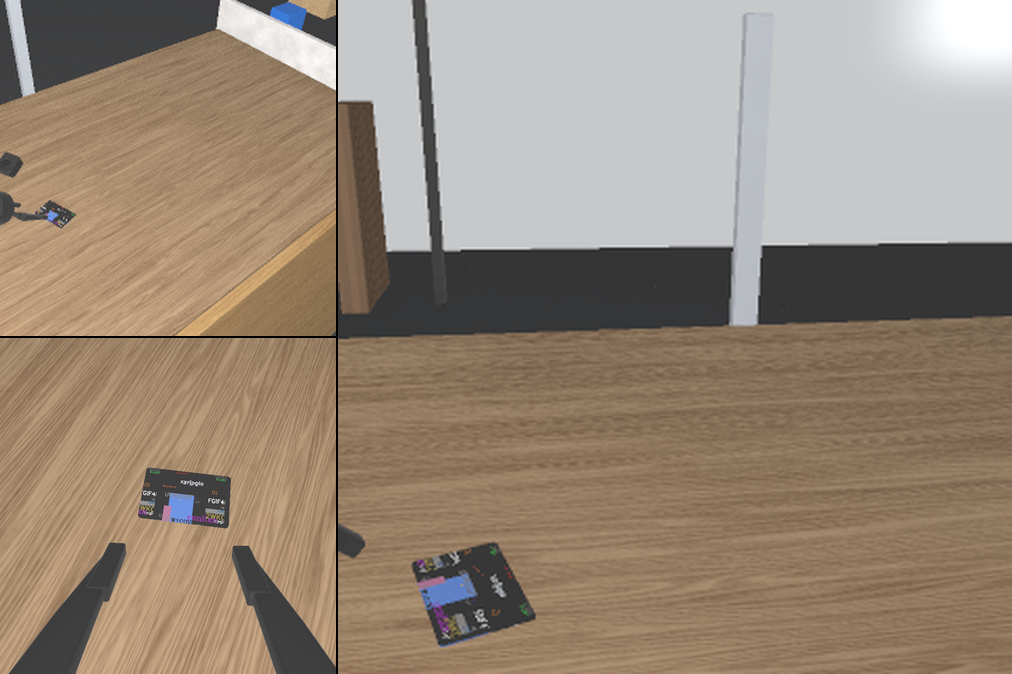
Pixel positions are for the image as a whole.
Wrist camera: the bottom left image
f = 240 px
Pixel 149,513 to the card at pixel 185,497, how far? 38mm
How far into the scene is the card at pixel 185,497, counting from the camera? 229mm
Estimate depth: pixel 159,620. 193mm
camera distance: pixel 95,413 less than pixel 301,583? nope
Work out how far pixel 41,525 is from the camera's viewpoint. 223mm
At what distance from the camera does pixel 149,513 appear? 224mm
Looking at this photo, what's the depth of pixel 28,380? 285mm
